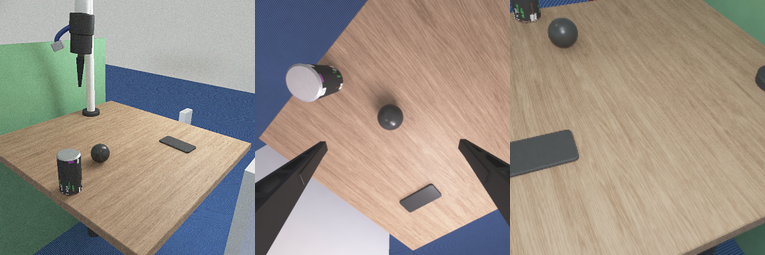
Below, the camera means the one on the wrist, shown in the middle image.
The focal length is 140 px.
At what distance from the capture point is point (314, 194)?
631mm

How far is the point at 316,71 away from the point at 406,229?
0.64 m

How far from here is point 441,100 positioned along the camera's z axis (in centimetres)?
36.7

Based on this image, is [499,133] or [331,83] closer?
[331,83]

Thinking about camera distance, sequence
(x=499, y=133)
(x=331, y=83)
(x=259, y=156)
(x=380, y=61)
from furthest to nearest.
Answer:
(x=259, y=156), (x=499, y=133), (x=380, y=61), (x=331, y=83)

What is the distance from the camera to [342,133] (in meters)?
0.42

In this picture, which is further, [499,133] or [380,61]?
[499,133]

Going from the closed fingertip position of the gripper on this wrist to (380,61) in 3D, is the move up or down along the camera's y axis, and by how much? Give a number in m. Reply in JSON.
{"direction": "up", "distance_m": 0.174}

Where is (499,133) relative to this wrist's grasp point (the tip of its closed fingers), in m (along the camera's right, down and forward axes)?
(0.325, 0.002, 0.281)

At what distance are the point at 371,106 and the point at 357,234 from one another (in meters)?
0.61

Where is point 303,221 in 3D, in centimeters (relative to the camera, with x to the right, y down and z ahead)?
(-29.2, 34.5, 53.4)

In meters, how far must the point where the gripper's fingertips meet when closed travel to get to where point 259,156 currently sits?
0.68

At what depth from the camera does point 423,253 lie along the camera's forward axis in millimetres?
1950

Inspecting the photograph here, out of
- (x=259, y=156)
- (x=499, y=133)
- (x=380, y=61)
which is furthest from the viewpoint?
(x=259, y=156)

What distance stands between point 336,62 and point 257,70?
4.081 feet

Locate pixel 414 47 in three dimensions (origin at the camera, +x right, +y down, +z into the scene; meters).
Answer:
(0.075, -0.187, 0.326)

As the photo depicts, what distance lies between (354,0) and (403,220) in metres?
1.30

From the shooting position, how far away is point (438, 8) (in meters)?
0.30

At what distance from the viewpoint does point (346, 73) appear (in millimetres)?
359

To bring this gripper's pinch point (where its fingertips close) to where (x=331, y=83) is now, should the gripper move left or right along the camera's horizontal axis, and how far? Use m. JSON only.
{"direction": "left", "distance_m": 0.112}

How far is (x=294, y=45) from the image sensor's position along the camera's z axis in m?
1.08

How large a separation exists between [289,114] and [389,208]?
0.46 metres

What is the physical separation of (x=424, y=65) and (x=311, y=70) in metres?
0.25

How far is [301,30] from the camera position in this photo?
1.04 m

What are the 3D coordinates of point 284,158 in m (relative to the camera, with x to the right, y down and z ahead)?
(-0.430, 0.135, 0.637)

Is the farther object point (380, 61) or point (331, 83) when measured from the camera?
point (380, 61)

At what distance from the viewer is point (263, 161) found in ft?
1.87
